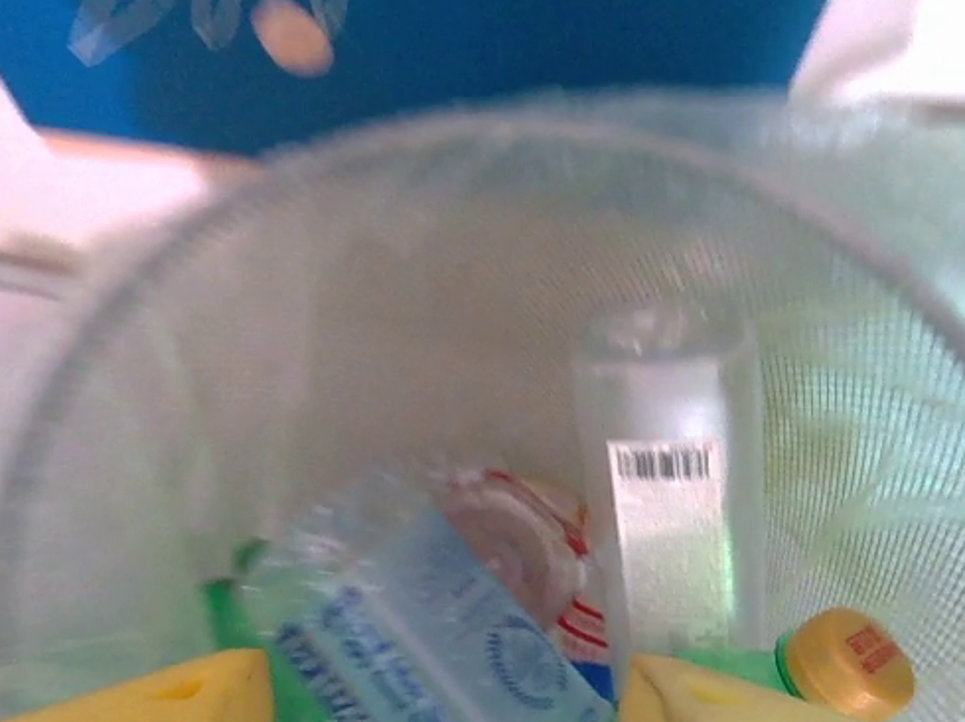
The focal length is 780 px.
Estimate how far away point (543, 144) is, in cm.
24.4
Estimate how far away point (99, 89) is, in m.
0.42
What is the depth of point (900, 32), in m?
0.30
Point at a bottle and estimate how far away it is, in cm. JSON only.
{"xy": [666, 373], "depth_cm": 24.5}
